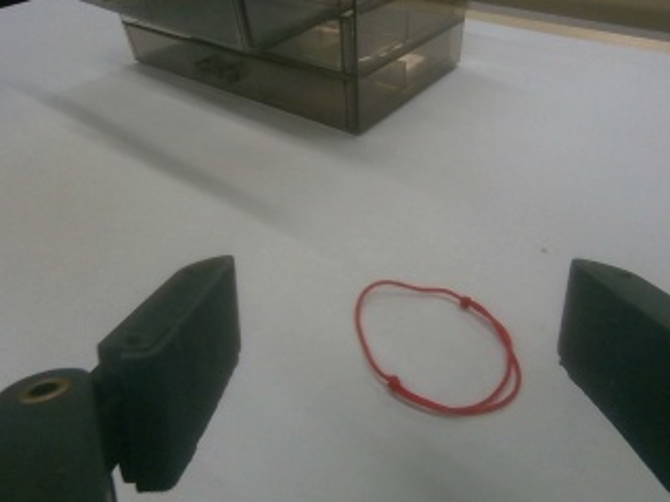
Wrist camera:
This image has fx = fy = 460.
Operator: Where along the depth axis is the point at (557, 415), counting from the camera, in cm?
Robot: 14.7 centimeters
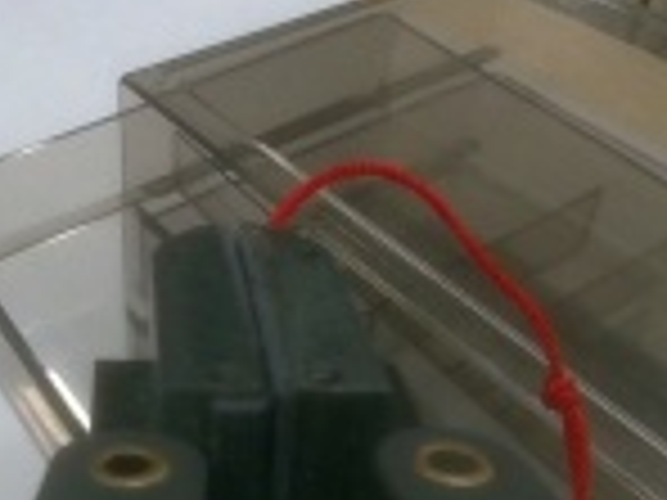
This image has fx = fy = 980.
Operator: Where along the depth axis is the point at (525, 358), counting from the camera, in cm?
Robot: 17.5 centimeters
